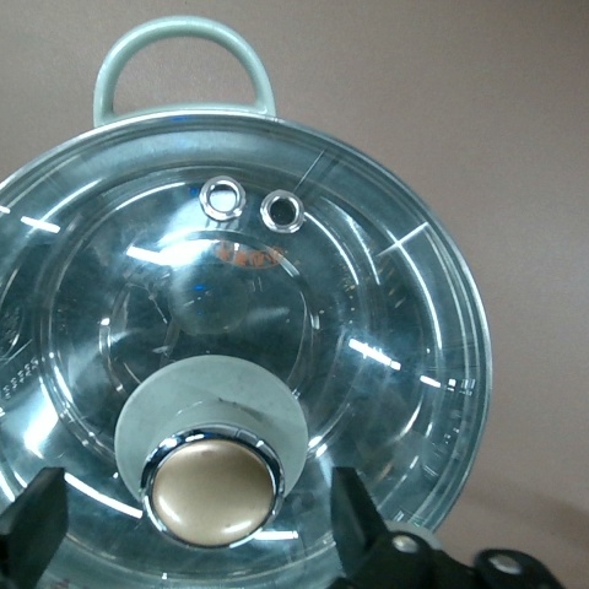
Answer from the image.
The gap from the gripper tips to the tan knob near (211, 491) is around 0.02 m.
